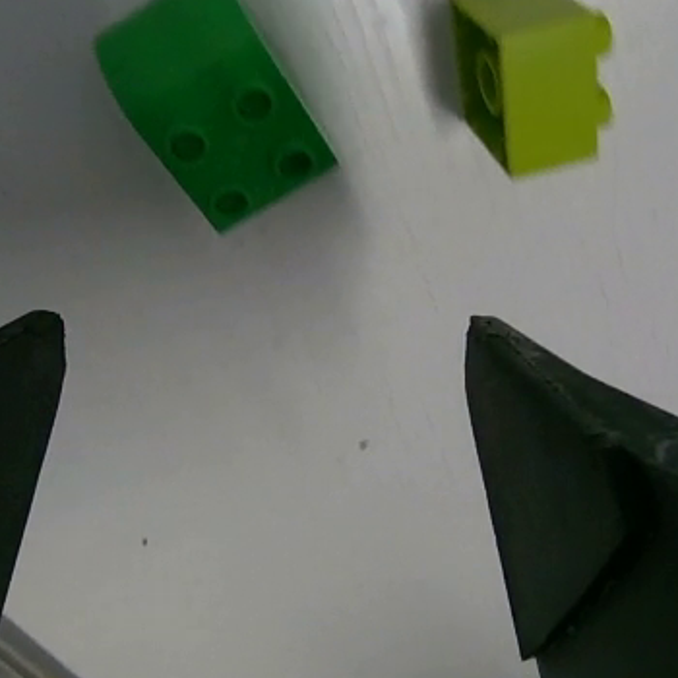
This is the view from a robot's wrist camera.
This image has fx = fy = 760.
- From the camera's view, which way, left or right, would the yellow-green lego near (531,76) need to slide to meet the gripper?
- Left.
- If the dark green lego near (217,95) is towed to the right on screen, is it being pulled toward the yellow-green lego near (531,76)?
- Yes.
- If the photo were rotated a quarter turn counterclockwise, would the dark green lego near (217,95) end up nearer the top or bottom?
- Bottom.
